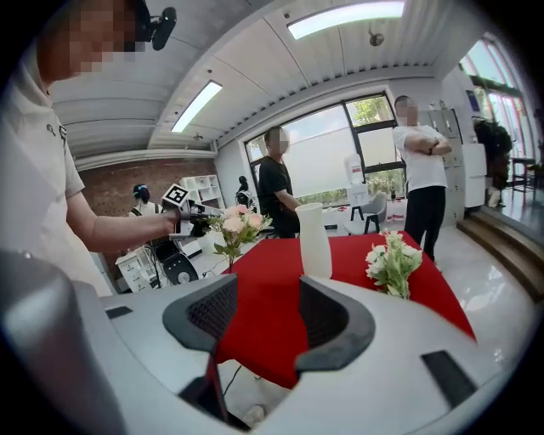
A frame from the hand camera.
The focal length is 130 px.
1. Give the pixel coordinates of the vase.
(312, 240)
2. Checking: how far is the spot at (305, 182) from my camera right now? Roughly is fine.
I'd say 298 cm.
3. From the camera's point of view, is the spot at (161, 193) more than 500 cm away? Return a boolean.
False
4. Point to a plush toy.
I'd need a view that shows the plush toy, and this one doesn't.
